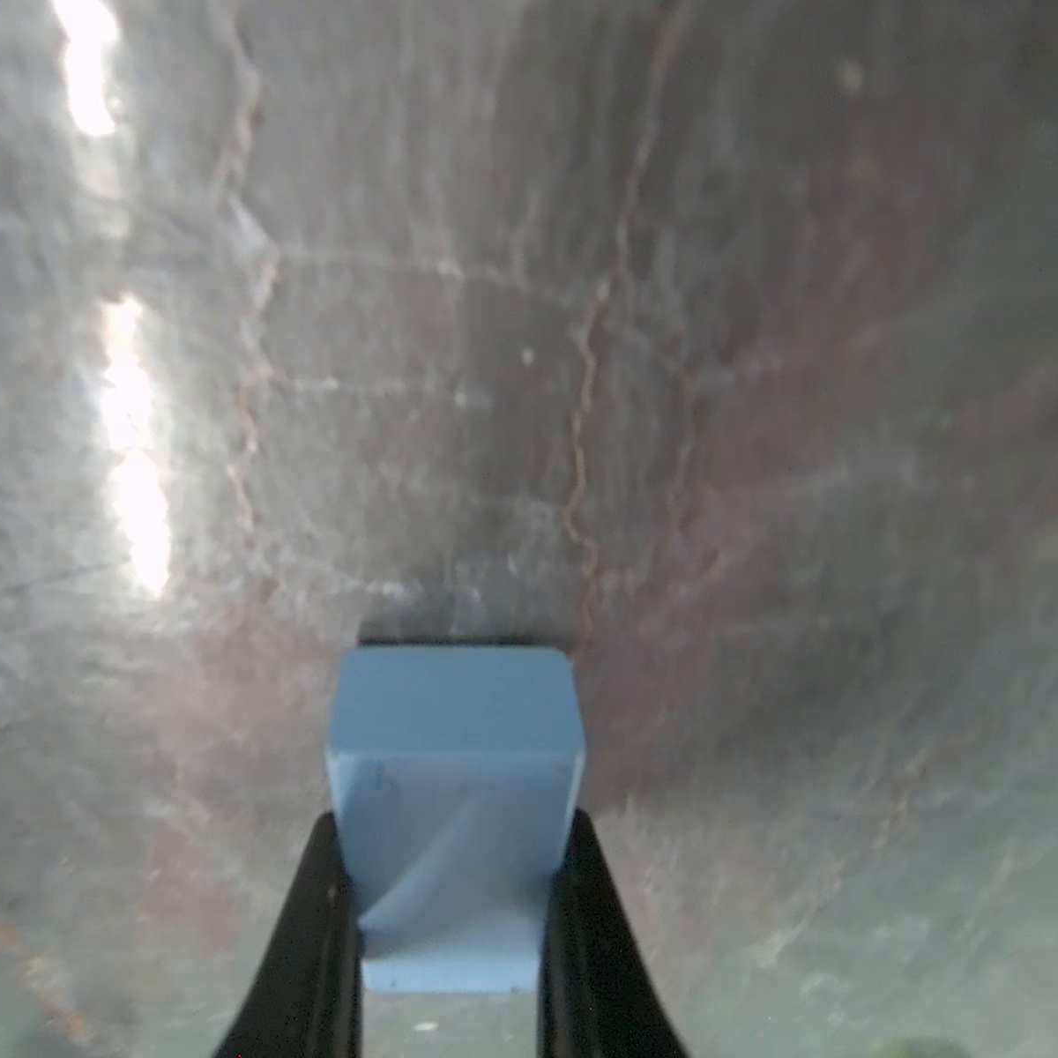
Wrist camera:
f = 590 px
width check, the blue block vs 52 millimeters: is it wider
No
